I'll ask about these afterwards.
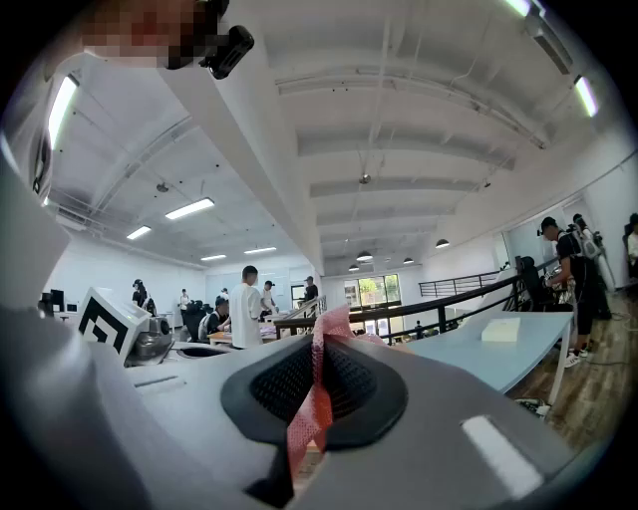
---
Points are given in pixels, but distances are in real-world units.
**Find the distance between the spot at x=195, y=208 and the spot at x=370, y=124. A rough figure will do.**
3.5m.

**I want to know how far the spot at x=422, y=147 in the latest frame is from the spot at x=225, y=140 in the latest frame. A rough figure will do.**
3.4m.

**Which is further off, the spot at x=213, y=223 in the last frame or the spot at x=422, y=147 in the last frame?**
The spot at x=213, y=223 in the last frame.

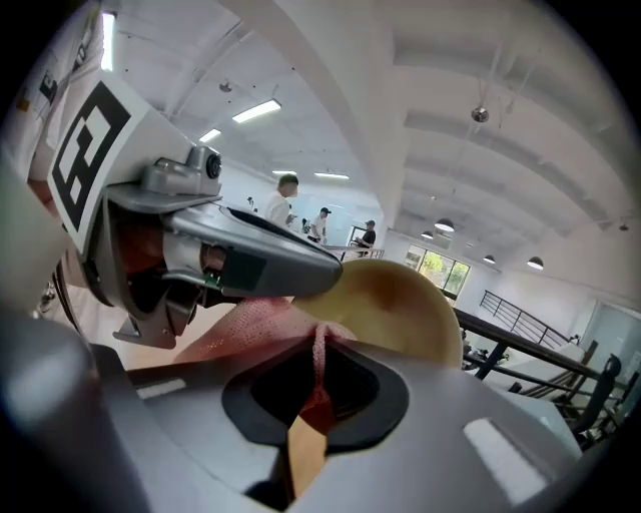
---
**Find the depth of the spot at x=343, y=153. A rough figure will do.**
4.4m.

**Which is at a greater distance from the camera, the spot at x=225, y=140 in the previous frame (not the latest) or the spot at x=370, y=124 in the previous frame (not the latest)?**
The spot at x=370, y=124 in the previous frame (not the latest).

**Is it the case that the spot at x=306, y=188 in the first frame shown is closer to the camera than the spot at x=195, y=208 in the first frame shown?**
Nope.

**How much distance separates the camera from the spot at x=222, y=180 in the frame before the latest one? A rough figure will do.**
2.8m.

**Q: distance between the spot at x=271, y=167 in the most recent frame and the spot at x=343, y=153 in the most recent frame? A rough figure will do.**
3.8m.

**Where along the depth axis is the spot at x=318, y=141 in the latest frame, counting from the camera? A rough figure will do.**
4.0m.

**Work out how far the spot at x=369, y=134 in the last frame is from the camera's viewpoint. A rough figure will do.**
1.4m.

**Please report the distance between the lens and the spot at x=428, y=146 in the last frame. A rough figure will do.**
2.6m.

